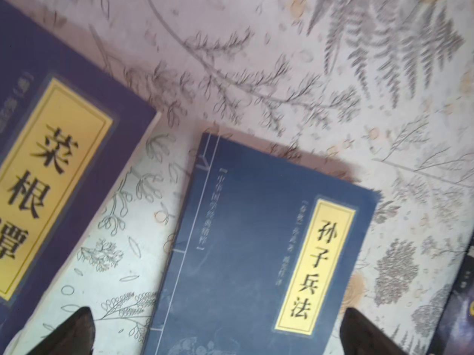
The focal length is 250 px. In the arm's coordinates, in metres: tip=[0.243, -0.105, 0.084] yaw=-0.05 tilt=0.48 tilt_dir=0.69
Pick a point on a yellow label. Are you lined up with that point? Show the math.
Yellow label: at (3, 233)
Going straight down, the gripper lands at: (182, 246)
Offset right in the picture ≈ -0.082 m
Offset up in the picture ≈ 0.024 m
Picture right, in the arm's axes = (cos(yaw), sin(yaw)) = (cos(-0.05), sin(-0.05)) = (0.999, -0.050)
Picture up, in the arm's axes = (-sin(yaw), cos(yaw)) = (0.050, 0.999)
Move = offset right × picture right + offset up × picture up = -0.082 × (0.999, -0.050) + 0.024 × (0.050, 0.999) = (-0.081, 0.028) m
New position = tip + move = (0.243, -0.105) + (-0.081, 0.028) = (0.162, -0.077) m
Length of the move = √((-0.081)² + 0.028²) = 0.086 m
Lined up (within 0.02 m)? 0.086 ≥ 0.02, so no
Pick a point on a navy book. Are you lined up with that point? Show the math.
Navy book: at (273, 224)
Going straight down, the gripper lands at: (182, 246)
Offset right in the picture ≈ 0.060 m
Offset up in the picture ≈ 0.008 m
Picture right, in the arm's axes = (cos(yaw), sin(yaw)) = (cos(-0.05), sin(-0.05)) = (0.999, -0.050)
Picture up, in the arm's axes = (-sin(yaw), cos(yaw)) = (0.050, 0.999)
Move = offset right × picture right + offset up × picture up = 0.060 × (0.999, -0.050) + 0.008 × (0.050, 0.999) = (0.060, 0.005) m
New position = tip + move = (0.243, -0.105) + (0.060, 0.005) = (0.303, -0.100) m
Length of the move = √(0.060² + 0.005²) = 0.060 m
Lined up (within 0.02 m)? 0.060 ≥ 0.02, so no
